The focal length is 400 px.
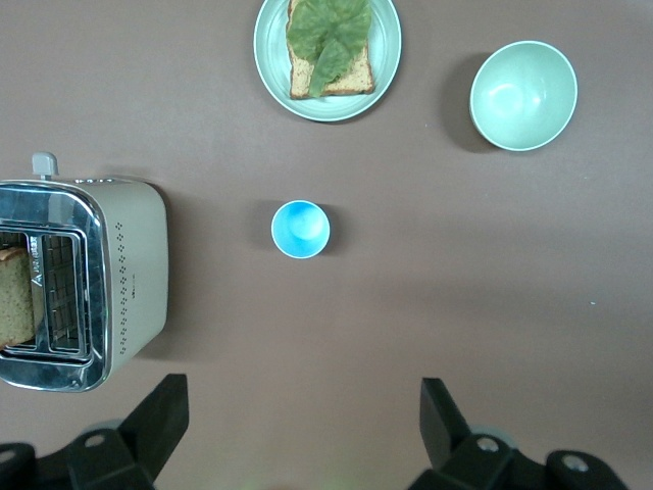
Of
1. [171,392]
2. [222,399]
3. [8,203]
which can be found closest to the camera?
[171,392]

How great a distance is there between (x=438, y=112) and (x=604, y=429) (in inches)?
22.82

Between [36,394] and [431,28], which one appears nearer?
[431,28]

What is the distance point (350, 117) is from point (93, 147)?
1.272 ft

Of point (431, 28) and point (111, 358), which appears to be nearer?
point (111, 358)

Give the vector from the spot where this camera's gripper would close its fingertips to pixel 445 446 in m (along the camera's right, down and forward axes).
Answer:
(0.045, -0.004, -0.048)

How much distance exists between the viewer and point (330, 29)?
0.52 meters

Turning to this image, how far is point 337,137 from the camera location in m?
0.57

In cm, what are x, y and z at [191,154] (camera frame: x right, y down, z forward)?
(-20.6, -14.1, 58.8)

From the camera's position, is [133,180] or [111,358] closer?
[111,358]

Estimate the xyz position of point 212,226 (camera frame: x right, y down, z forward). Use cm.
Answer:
(-18.0, -3.6, 60.8)

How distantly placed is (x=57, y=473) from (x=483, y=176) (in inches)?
22.97

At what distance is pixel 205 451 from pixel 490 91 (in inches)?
28.76

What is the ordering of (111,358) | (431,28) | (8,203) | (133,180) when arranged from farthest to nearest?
(133,180), (431,28), (111,358), (8,203)

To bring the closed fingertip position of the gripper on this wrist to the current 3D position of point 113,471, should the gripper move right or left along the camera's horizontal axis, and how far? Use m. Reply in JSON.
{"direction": "left", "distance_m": 0.038}

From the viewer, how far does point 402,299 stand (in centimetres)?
61.7

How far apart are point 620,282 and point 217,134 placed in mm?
648

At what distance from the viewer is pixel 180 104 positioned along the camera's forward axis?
1.885 ft

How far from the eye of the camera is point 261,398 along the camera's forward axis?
659 millimetres

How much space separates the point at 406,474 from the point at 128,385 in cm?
49.9

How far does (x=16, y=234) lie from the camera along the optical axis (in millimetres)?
441

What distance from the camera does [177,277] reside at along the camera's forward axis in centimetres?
62.5

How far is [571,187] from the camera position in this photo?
1.886 feet

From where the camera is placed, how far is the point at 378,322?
0.63 m

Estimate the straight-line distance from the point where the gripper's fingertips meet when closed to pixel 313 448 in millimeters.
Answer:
580

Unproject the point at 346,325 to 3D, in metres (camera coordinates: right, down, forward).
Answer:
(0.026, 0.120, 0.629)

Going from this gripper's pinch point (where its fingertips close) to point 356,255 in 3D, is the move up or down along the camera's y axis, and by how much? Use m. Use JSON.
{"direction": "up", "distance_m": 0.053}
